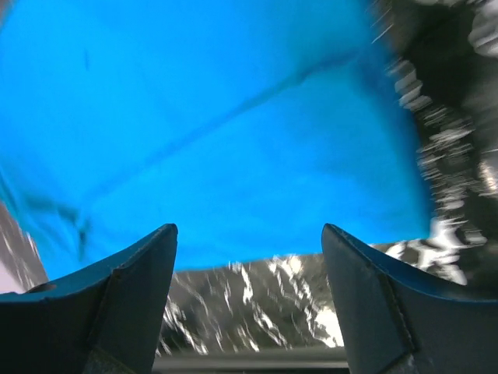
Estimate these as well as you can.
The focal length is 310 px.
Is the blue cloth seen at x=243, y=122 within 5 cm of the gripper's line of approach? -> Yes
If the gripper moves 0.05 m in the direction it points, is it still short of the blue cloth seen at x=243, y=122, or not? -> Yes
